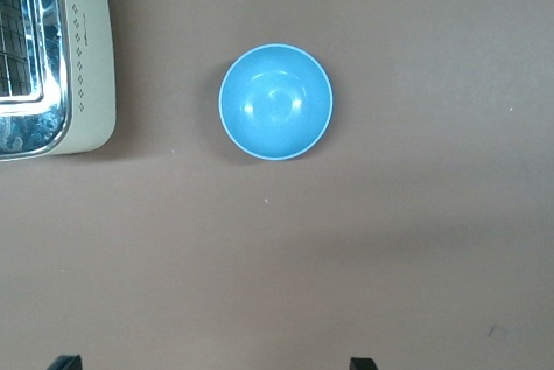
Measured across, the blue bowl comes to 13.5 centimetres.
